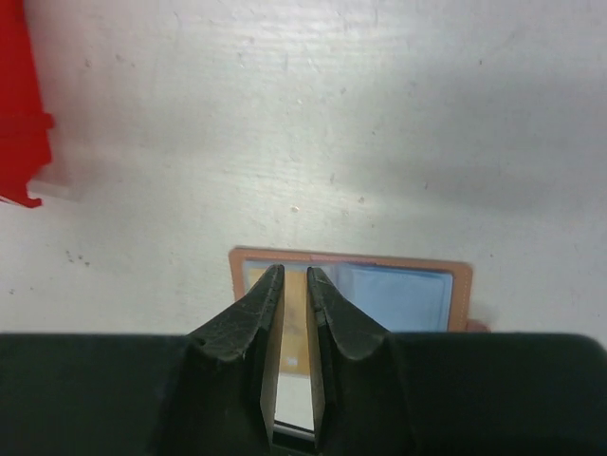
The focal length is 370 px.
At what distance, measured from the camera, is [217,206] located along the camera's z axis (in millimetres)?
254

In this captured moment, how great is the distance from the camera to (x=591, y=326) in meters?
0.223

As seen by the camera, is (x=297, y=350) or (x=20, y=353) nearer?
(x=20, y=353)

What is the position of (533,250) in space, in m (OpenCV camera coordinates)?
(0.135, 0.014, 0.215)

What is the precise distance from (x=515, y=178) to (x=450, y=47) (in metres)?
0.078

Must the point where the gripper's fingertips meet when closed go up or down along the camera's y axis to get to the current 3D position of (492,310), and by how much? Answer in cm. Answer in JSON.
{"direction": "down", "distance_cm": 3.4}

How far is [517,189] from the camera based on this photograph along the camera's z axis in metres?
0.205

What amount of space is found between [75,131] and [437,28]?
240 millimetres

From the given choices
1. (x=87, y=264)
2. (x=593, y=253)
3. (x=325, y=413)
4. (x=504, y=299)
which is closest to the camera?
(x=325, y=413)

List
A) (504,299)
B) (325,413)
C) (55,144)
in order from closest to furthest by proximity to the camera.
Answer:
1. (325,413)
2. (504,299)
3. (55,144)

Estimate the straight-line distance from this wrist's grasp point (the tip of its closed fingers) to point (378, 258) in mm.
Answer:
105

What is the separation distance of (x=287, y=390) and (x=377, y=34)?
10.29 inches

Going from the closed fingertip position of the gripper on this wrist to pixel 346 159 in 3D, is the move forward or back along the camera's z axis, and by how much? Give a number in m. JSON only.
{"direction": "forward", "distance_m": 0.072}

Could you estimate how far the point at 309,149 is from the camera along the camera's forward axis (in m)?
0.225

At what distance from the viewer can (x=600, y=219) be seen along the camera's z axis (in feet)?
0.657

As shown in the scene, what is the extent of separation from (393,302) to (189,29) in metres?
0.209

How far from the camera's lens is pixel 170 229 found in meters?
0.270

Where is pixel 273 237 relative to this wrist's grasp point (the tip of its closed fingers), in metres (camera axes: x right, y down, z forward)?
(-0.016, -0.012, 0.103)

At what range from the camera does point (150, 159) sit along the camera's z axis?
9.95 inches

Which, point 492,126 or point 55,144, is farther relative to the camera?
point 55,144

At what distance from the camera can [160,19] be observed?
0.712ft

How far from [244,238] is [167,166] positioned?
0.233 ft

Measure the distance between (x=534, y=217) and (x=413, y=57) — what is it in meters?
0.111

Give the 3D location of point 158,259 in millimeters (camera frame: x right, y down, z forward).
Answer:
(-108, 25, 283)

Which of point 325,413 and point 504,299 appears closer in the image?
point 325,413

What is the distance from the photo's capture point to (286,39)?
0.673 feet

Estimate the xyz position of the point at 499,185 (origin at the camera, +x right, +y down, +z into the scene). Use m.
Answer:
(0.110, -0.023, 0.207)
